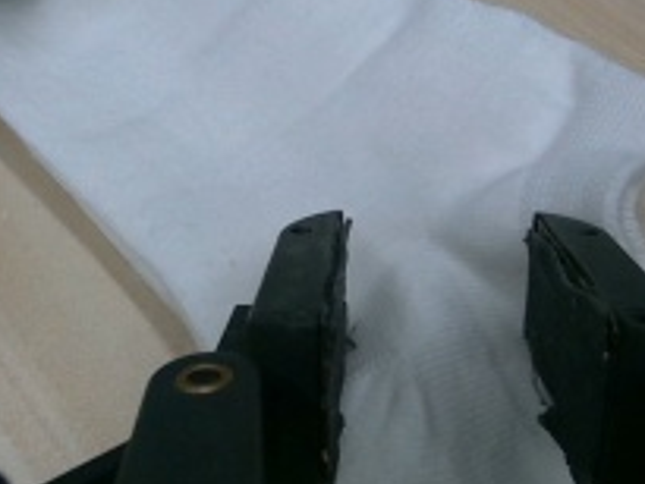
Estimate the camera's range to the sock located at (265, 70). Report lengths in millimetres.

about 131 millimetres

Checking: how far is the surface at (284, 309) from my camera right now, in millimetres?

about 72 millimetres

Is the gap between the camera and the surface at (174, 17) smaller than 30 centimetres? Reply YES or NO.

YES

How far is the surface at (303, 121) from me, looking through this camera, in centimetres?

about 12.3 centimetres

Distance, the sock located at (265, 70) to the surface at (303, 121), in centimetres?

about 1.6 centimetres

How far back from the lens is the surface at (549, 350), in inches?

about 3.3 inches

